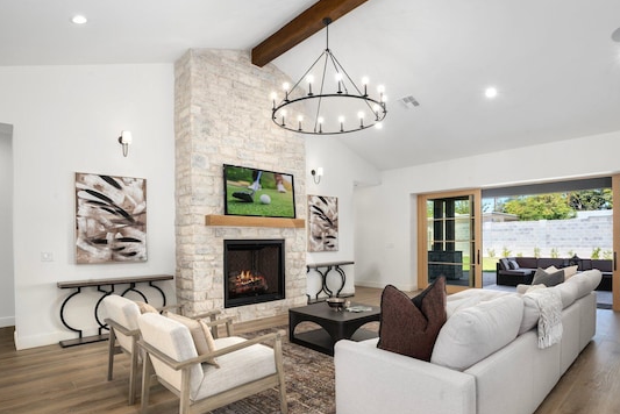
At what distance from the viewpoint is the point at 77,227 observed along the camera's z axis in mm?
4526

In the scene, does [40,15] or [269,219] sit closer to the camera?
[40,15]

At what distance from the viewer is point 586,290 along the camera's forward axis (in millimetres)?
3974

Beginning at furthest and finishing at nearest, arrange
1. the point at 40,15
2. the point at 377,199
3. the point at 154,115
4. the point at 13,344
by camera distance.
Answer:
the point at 377,199, the point at 154,115, the point at 13,344, the point at 40,15

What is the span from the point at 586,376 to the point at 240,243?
4217mm

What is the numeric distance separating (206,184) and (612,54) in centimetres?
513

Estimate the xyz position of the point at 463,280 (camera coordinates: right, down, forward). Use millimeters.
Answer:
(3161, 1527, 7769)

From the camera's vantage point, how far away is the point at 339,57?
5.57m

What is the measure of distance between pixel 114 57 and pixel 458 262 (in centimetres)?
692

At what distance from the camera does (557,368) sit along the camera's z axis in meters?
2.98

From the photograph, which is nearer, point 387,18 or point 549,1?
point 549,1

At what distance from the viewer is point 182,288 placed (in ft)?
17.1

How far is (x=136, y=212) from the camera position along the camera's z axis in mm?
4977

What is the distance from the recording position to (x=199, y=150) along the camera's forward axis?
515cm

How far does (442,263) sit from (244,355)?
20.9 feet

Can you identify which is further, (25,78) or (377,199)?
(377,199)

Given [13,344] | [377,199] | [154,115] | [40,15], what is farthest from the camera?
[377,199]

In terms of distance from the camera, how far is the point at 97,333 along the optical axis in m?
4.64

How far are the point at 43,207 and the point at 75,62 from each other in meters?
1.76

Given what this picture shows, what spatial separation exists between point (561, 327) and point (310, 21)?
4029 mm

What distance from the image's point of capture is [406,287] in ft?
26.6

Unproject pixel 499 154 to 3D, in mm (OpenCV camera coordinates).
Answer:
(3424, -949, 6897)

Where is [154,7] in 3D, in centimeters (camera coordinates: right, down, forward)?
(-152, -194, 379)
